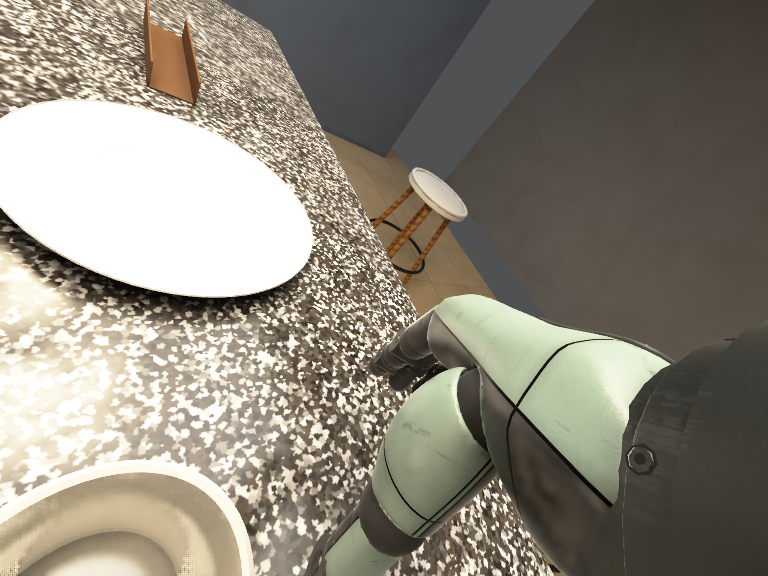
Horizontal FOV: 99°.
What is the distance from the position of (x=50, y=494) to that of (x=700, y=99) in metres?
4.284

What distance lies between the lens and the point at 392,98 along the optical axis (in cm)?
334.7

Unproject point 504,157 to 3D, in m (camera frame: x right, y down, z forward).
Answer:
(1.523, -1.649, 4.158)

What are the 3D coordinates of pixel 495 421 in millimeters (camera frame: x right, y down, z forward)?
(24, 28, 70)

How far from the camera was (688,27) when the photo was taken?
2928mm

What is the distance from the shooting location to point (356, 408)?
0.298 m

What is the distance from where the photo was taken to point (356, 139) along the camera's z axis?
3563 mm

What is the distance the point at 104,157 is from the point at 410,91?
11.907 feet

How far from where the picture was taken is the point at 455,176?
4701mm

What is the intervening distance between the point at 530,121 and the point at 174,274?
15.096ft

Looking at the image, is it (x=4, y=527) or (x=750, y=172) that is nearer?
(x=4, y=527)

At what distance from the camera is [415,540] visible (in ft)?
0.305

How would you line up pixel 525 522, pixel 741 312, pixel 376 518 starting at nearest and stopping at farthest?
1. pixel 525 522
2. pixel 376 518
3. pixel 741 312

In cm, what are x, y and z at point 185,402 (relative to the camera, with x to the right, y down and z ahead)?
(-13.4, 7.7, 22.2)

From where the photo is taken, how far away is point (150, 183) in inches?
12.52

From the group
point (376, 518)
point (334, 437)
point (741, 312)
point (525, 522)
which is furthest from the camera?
point (741, 312)

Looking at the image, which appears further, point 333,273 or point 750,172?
point 750,172

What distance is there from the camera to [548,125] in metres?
3.779

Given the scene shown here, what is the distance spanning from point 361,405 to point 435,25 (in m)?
3.648

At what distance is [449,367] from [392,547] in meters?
0.054

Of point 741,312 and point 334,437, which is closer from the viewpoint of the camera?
point 334,437

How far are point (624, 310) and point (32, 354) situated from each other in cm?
386.1

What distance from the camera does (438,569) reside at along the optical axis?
9.81 inches
